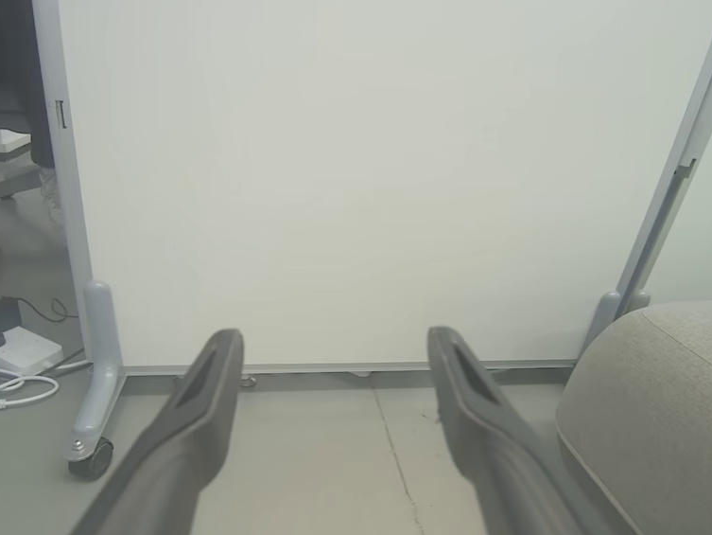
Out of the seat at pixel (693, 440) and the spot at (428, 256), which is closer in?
The seat at pixel (693, 440)

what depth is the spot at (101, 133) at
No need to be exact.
592 millimetres

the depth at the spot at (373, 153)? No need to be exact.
687 millimetres

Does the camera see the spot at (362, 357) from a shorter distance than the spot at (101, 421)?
No

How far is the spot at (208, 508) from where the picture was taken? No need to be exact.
622 millimetres

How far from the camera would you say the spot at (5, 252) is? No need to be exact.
1259 millimetres

